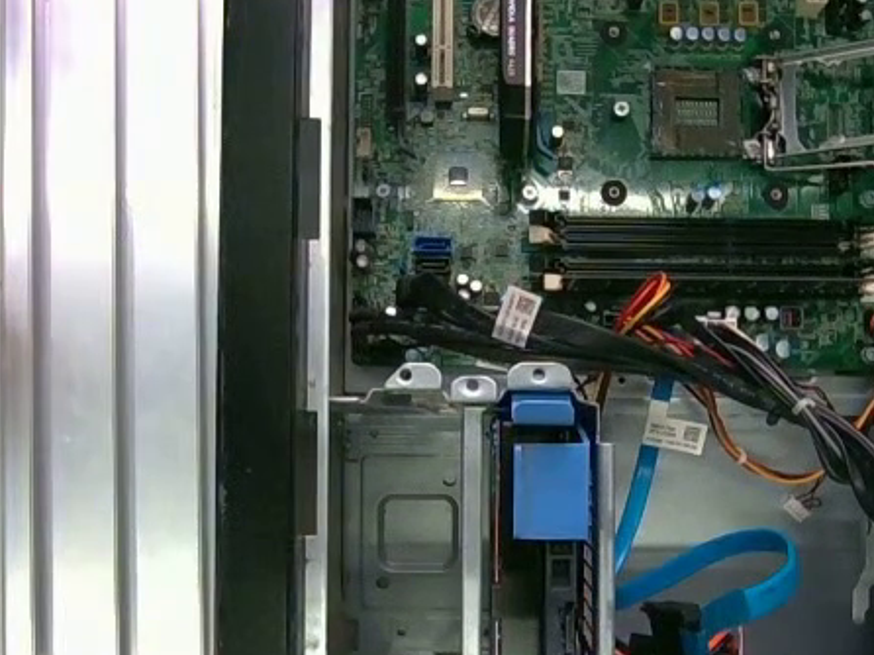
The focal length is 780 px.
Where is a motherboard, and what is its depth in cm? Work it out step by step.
Location: (565, 104)
Endpoints: (351, 151), (800, 151)
Size in pixels = 800 - 351 = 449 px
Real size: about 20.2 cm
Depth = focal length * real size / size in pixels = 780 * 20.2 / 449 = 35.1 cm
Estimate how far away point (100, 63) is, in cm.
37.0
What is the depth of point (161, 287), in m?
0.369
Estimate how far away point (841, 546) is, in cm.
36.9
